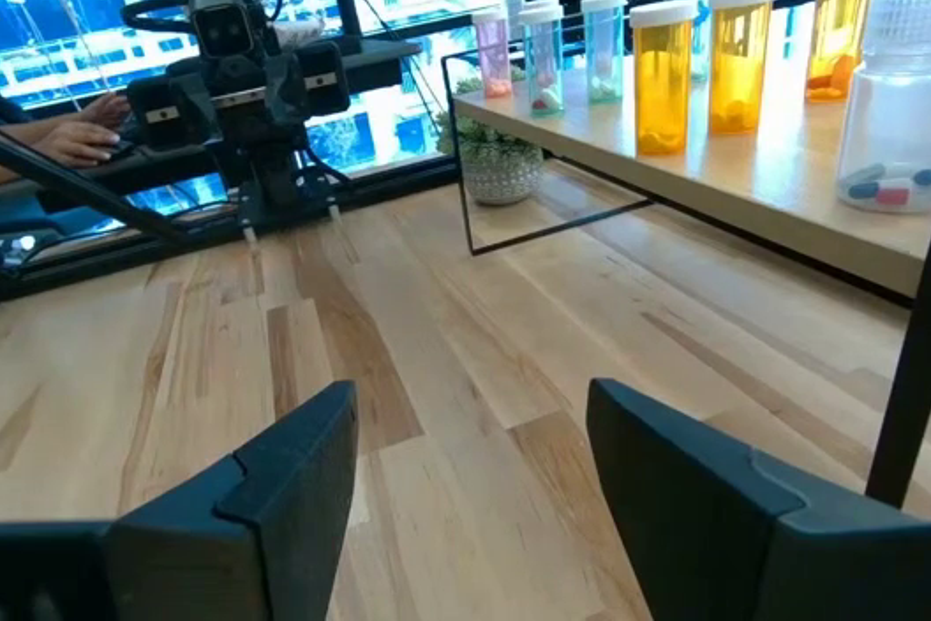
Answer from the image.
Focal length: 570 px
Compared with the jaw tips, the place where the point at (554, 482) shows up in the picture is lower.
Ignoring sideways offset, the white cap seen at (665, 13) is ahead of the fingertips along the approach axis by 16 centimetres.
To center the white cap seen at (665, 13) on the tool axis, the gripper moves 9 centimetres right and 9 centimetres up.
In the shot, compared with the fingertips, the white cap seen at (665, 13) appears higher.
